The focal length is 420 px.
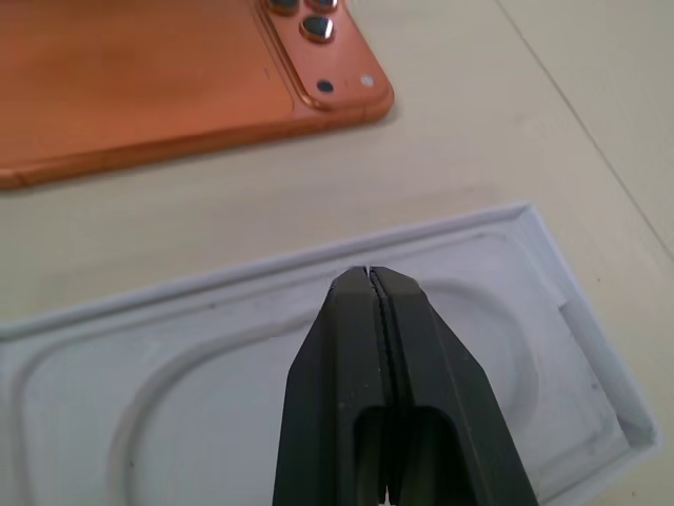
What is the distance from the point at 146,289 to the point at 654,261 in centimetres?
23.2

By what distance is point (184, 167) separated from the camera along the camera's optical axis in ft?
0.527

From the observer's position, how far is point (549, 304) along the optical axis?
0.513 feet

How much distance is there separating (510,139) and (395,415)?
196 mm

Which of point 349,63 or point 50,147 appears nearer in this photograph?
point 50,147

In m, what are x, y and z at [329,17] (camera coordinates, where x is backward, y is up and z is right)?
(-0.203, 0.116, -0.001)

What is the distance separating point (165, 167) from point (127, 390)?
0.085 m

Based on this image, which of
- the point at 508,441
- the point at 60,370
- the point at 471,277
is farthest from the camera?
the point at 471,277

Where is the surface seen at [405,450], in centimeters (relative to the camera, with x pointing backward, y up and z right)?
(-6.1, -2.9, 1.1)

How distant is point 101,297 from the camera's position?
12.0 centimetres

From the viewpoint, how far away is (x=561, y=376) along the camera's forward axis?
144 millimetres

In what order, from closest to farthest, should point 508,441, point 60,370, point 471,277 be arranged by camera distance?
1. point 508,441
2. point 60,370
3. point 471,277

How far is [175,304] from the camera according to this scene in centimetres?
12.3

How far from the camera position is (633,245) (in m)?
0.207

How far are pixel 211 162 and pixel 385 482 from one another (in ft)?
0.448

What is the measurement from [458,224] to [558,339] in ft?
0.183

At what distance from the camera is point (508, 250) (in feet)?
0.534

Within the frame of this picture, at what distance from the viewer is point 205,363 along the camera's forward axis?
118 millimetres

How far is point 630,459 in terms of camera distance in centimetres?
13.5

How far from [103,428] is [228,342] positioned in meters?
0.038

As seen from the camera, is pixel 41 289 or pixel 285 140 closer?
pixel 41 289

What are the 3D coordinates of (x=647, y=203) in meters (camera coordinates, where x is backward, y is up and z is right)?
(-0.224, 0.026, 0.172)
